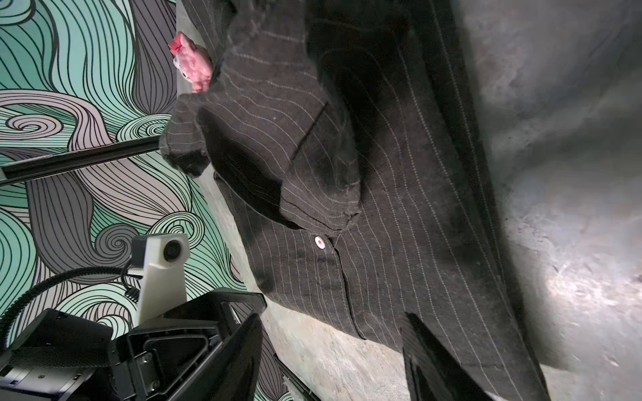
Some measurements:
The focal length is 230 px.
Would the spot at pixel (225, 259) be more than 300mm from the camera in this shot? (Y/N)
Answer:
Y
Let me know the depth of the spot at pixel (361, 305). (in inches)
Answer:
Roughly 7.2in
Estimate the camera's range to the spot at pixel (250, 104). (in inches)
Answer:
Roughly 4.7in
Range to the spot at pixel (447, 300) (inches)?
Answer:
Roughly 5.0in
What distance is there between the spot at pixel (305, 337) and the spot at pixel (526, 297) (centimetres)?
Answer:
Roughly 39.1cm
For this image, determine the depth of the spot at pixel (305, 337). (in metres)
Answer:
Roughly 0.419m
